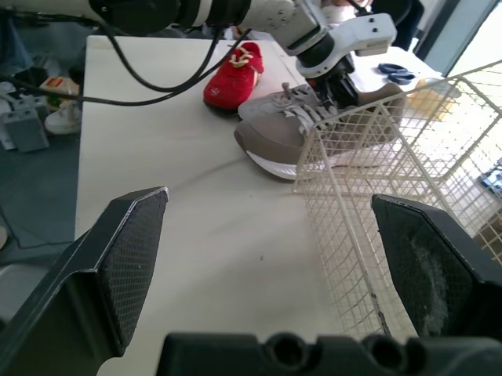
Where along the depth axis is the red shoe, counting from the camera in centimetres? Answer in a sentence.
The camera is 46.0 cm from the red shoe.
How wide is the red shoe, for grasping purposes in centimetres? Tell me briefly.
Somewhere near 6.2 cm.
